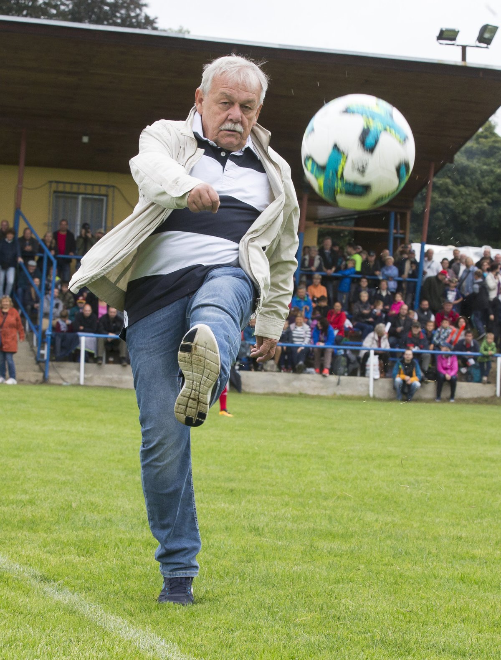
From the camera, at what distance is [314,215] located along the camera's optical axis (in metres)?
27.8

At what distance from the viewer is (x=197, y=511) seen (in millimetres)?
5496

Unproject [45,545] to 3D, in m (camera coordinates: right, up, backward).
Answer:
(-1.04, -1.10, -4.29)

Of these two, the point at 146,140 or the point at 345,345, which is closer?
the point at 146,140

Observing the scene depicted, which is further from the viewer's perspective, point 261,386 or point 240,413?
point 261,386

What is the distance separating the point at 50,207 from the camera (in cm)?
2358

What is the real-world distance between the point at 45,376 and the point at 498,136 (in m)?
46.6

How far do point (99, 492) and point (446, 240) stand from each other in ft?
158

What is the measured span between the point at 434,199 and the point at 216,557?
46.8 metres

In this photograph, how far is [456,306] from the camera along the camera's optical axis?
21.7 m

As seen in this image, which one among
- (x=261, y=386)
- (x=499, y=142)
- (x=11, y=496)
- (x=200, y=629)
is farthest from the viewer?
(x=499, y=142)

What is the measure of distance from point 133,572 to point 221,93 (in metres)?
2.17

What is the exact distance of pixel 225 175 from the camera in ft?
11.9

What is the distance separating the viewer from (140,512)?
530 cm

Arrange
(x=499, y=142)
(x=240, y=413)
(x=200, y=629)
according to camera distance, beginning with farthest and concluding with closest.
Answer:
(x=499, y=142) → (x=240, y=413) → (x=200, y=629)

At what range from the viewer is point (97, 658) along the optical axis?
2725 millimetres

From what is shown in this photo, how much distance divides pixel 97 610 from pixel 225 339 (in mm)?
1184

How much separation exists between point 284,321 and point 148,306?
72 cm

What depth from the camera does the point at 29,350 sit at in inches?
741

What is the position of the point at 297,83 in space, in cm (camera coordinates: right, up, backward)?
(106, 554, -1898)

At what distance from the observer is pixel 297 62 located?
59.5 ft

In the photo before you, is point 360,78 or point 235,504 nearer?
point 235,504

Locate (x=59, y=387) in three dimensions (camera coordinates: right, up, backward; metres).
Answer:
(-3.72, -1.11, -16.44)
